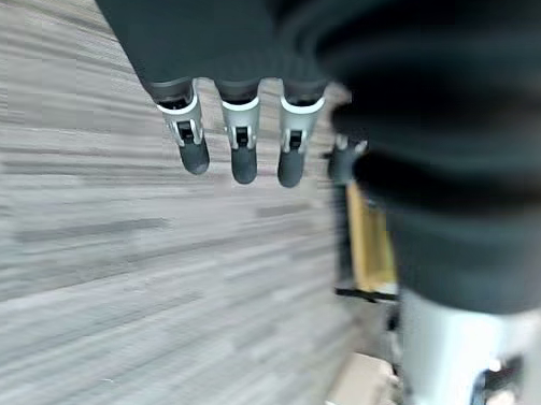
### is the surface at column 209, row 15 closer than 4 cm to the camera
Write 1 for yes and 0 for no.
0

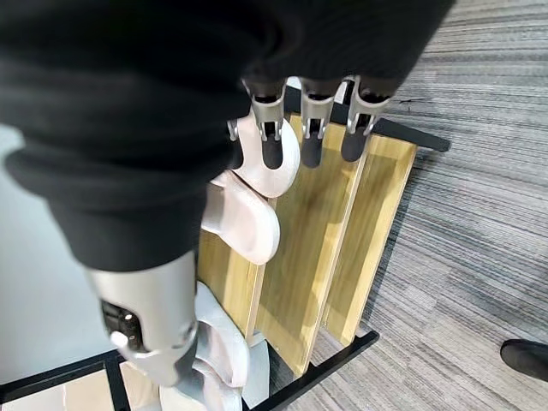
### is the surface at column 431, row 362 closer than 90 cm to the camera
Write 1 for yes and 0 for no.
1

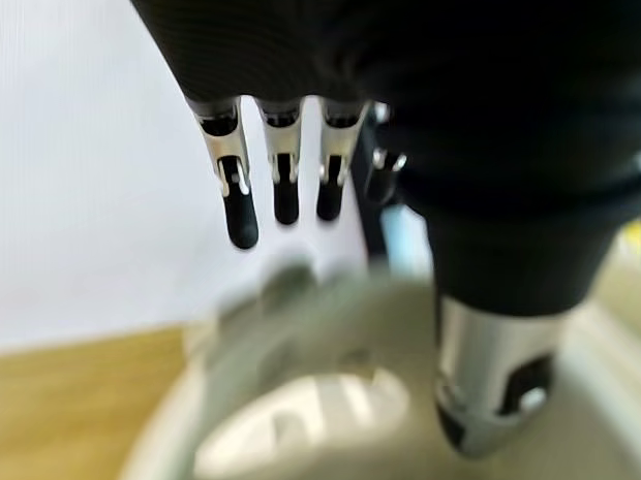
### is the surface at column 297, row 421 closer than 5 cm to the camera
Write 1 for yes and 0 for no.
0

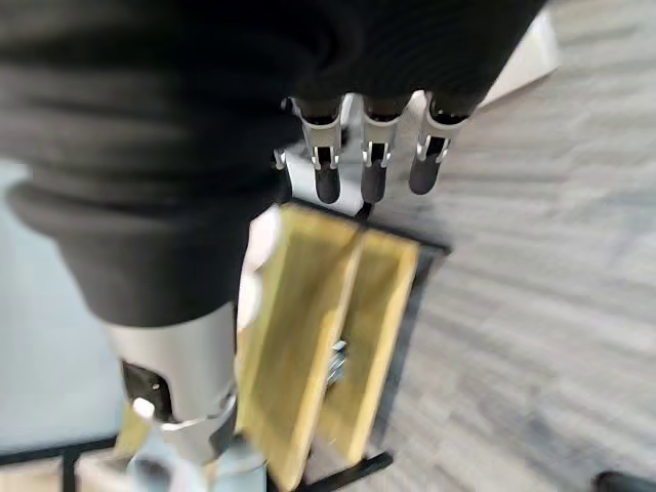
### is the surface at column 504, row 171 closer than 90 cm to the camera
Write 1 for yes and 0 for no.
1

